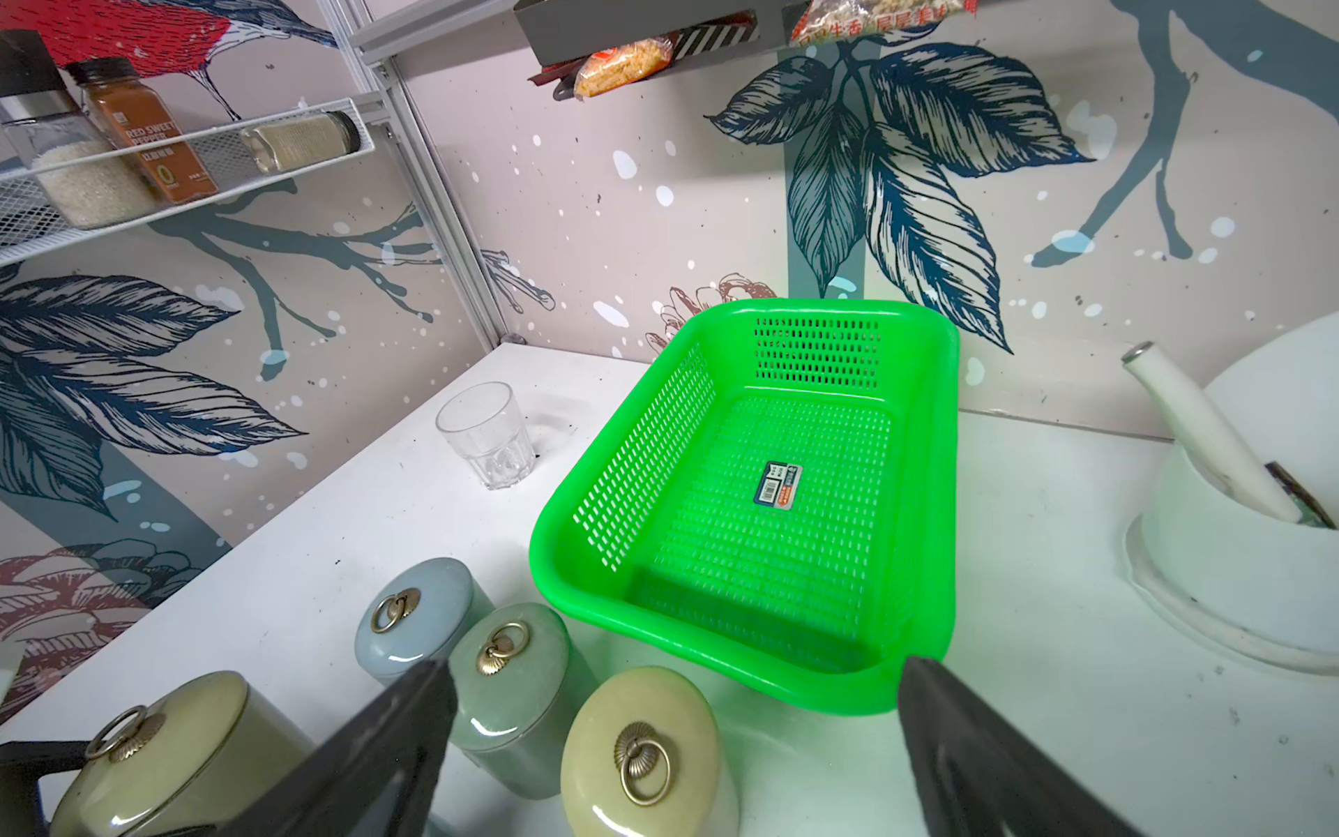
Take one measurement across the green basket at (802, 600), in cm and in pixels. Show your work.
Real span ~ 27.0 cm
Edges: (549, 502), (954, 509)
Apparent span = sqrt((954 - 549)**2 + (509 - 502)**2) = 405 px
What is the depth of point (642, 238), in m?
0.618
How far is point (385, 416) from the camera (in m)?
0.737
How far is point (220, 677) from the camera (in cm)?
26.2
